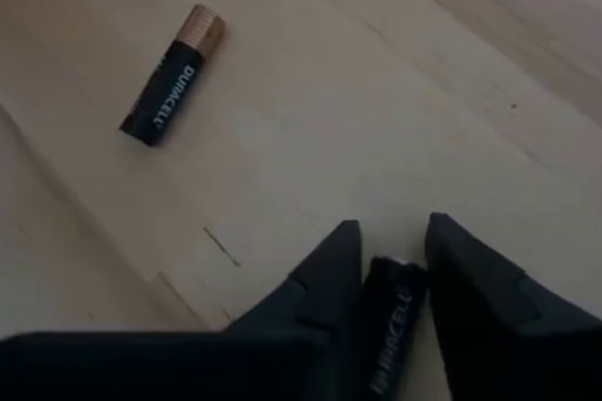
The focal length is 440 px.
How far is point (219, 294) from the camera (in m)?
0.111
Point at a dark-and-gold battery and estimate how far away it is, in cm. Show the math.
Position in the image: (146, 123)
Edges: (137, 138), (213, 13)
Span in the image = √((213 - 137)² + (138 - 13)²) = 146 px
Actual span ≈ 4.1 cm
Distance = focal length · actual span / span in the image = 440 · 4.1 / 146 = 12.4 cm
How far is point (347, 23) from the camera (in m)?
0.126
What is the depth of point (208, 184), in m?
0.118
